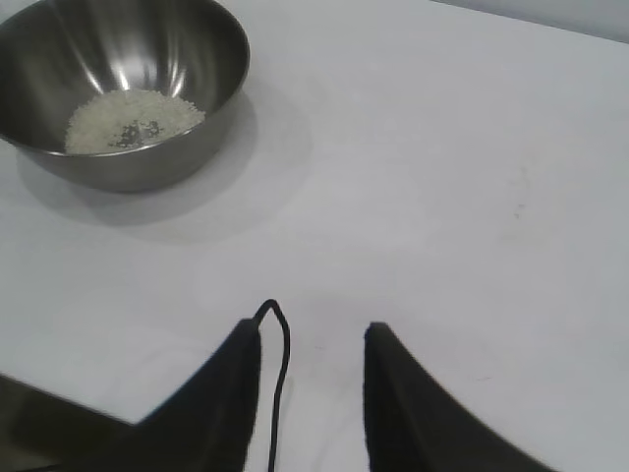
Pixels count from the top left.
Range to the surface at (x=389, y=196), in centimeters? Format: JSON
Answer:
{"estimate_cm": 37.5}
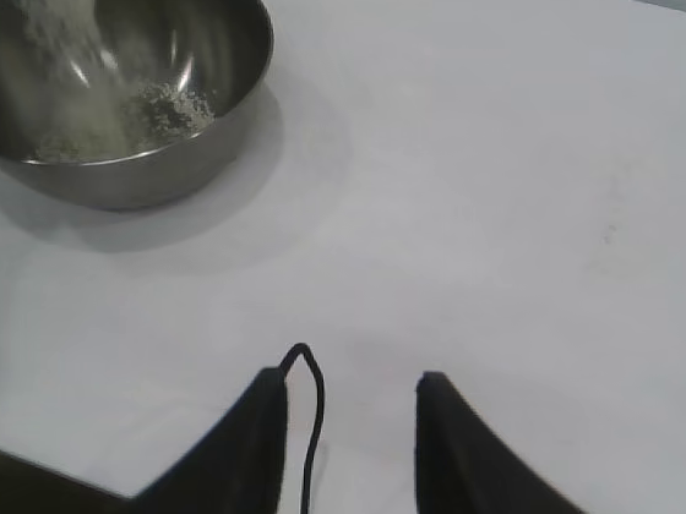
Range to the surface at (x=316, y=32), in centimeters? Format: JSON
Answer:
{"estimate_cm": 50.4}
